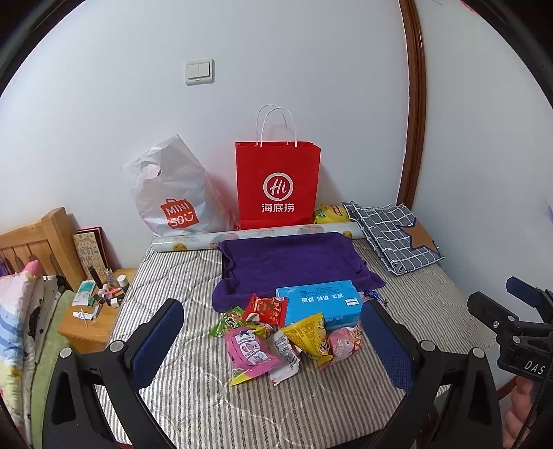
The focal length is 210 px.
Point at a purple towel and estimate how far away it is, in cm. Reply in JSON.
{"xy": [293, 263], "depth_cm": 54.0}
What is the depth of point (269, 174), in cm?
56.0
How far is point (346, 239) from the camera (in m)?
0.59
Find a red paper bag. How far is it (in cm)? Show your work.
Position in the image: (278, 183)
Edge pixels: (236, 169), (319, 166)
Span in pixels = √((319 − 236)² + (169 − 166)²) = 83 px
Actual span ≈ 22.6 cm
Distance from the camera = focal length × actual span ÷ span in pixels = 210 × 22.6 ÷ 83 = 57.2 cm
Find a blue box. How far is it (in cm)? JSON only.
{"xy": [318, 302], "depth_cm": 35.5}
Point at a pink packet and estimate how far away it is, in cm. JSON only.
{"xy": [249, 352], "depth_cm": 25.7}
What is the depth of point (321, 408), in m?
0.24
